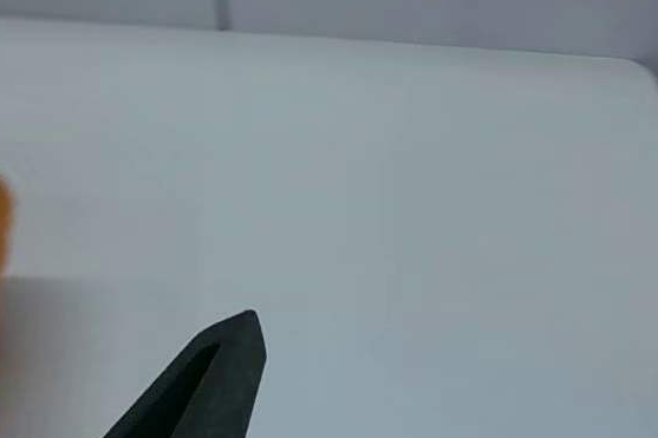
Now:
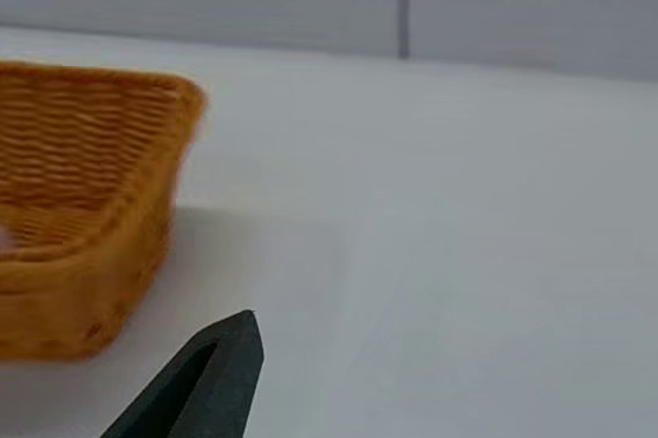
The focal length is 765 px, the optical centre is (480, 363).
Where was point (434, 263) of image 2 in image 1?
[281, 330]
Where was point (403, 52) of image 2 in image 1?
[223, 25]
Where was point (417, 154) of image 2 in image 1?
[251, 175]
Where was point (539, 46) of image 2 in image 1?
[372, 17]
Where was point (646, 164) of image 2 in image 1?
[487, 171]
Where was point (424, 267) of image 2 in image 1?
[272, 335]
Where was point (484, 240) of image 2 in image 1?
[330, 292]
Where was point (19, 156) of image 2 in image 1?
out of view
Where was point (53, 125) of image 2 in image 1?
out of view
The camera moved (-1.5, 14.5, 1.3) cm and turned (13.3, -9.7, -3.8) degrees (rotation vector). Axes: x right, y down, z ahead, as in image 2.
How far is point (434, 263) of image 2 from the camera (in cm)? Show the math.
Same point in image 1: (281, 330)
Lens distortion: small
With the camera's turn undone = (281, 330) rotated by (-13.3, 9.7, 3.8) degrees = (410, 499)
Disparity in y = 499 - 263 = 236 px
Pixels from centre = 499 - 363 = 136 px
Depth = (focal length * move down - pixels from centre * move ahead) / disparity = (765 * 14.5 - 136 * 1.3) / 236 = (11092.5 - 176.8) / 236 = 10915.7 / 236 = 46.3 cm
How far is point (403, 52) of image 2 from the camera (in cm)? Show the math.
Same point in image 1: (223, 25)
Lens distortion: small
With the camera's turn undone = (223, 25) rotated by (-13.3, 9.7, 3.8) degrees = (388, 219)
Disparity in y = 219 - 52 = 167 px
Pixels from centre = 219 - 363 = -144 px
Depth = (focal length * move down - pixels from centre * move ahead) / disparity = (765 * 14.5 - (-144) * 1.3) / 167 = (11092.5 - (-187.2)) / 167 = 11279.7 / 167 = 67.5 cm
